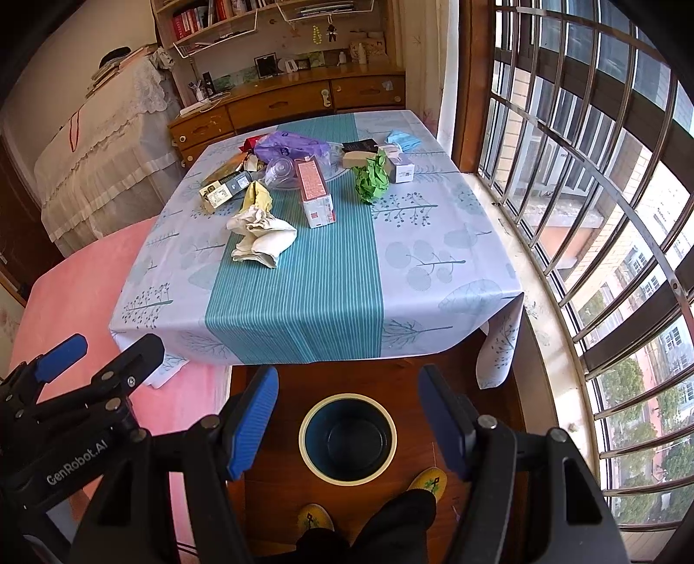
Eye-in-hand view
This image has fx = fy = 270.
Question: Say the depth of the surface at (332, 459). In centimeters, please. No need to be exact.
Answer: 74 cm

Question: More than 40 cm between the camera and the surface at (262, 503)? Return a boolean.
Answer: true

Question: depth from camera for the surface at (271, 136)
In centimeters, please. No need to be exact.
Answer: 45 cm

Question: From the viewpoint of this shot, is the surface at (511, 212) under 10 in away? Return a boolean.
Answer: false

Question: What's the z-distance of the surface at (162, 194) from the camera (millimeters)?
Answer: 1111 mm

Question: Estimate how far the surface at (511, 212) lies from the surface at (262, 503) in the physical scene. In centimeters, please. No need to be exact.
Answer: 137 cm

